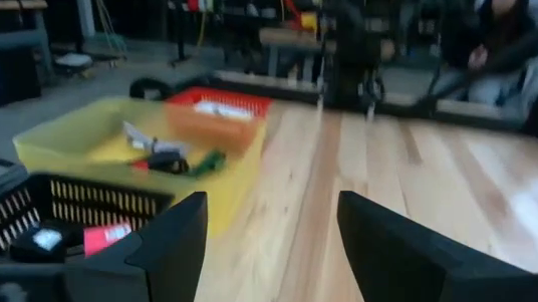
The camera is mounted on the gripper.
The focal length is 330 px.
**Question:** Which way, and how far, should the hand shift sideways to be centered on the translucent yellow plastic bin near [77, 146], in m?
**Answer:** Left: 0.241m.

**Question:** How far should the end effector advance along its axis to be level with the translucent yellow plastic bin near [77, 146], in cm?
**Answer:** About 32.0cm.

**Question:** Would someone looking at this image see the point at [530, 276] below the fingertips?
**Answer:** Yes.

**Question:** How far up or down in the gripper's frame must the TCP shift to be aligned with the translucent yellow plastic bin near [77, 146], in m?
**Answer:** Down: 0.092m.

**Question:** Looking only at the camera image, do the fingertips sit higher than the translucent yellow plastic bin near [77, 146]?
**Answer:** No.

